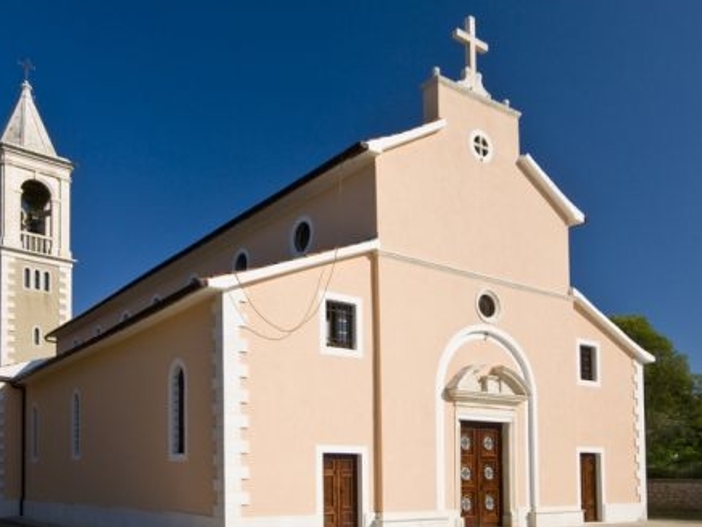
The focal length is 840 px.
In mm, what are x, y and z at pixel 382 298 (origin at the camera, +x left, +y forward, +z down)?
(-678, 18764, 784)

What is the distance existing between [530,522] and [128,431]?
1016 cm

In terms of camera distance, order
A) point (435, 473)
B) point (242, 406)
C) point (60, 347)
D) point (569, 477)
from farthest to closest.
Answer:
point (60, 347) → point (569, 477) → point (435, 473) → point (242, 406)

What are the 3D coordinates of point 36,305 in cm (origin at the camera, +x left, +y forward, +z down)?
(1399, 3637, 187)

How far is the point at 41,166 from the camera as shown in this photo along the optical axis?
37322 mm

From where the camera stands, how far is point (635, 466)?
1003 inches

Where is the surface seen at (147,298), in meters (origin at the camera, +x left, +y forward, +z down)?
(7.25, 29.49, 1.26)

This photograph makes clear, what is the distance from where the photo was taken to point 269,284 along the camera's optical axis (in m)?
16.7

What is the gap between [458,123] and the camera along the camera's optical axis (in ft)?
71.8

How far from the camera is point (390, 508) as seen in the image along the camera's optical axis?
17.9 metres

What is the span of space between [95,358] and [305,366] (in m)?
7.94

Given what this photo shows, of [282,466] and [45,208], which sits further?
[45,208]

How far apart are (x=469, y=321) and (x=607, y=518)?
25.5 feet

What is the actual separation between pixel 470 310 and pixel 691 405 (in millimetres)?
31475

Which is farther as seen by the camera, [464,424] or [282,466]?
[464,424]

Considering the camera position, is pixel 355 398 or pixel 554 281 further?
pixel 554 281

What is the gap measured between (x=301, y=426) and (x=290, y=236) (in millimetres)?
6229

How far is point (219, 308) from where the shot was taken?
16.0 meters

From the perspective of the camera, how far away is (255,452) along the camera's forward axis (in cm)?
1593

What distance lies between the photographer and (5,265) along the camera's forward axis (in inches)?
1383

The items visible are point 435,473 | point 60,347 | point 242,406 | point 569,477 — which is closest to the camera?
point 242,406

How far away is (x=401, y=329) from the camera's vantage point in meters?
19.1

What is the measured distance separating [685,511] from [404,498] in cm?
1461
